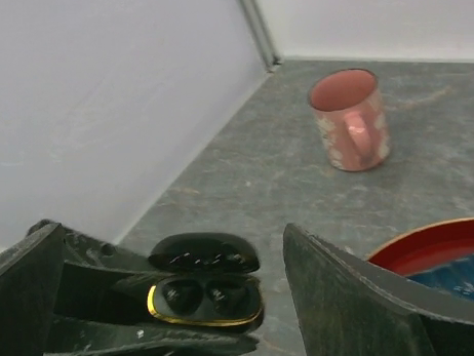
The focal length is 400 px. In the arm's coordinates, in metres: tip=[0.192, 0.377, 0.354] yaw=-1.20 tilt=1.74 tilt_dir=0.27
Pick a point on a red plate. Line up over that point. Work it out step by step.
Red plate: pixel (434, 244)
Spot straight below the gripper: (229, 306)
Gap right in the image ≈ 0.149 m
Gap up in the image ≈ 0.191 m
Image right, in the arm's axes = (cos(yaw), sin(yaw)) = (cos(-1.20), sin(-1.20)) = (0.362, -0.932)
Image up, in the arm's axes = (-sin(yaw), cos(yaw)) = (0.932, 0.362)
Move = gap right × image right + gap up × image up = 0.149 × (0.362, -0.932) + 0.191 × (0.932, 0.362) = (0.232, -0.070) m
New position = tip + move = (0.192, 0.377) + (0.232, -0.070) = (0.424, 0.307) m
Length of the move = √(0.232² + (-0.070)²) = 0.242 m
Already lined up (within 0.02 m)? 0.242 ≥ 0.02, so no
